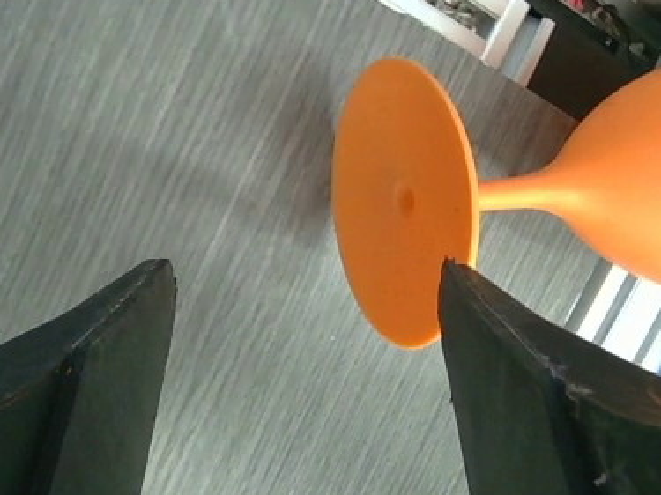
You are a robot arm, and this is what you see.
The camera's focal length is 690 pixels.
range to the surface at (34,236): 18.4 cm
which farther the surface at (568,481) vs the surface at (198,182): the surface at (198,182)
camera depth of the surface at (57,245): 18.7 cm
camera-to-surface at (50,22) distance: 16.7 cm
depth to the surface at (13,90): 16.9 cm
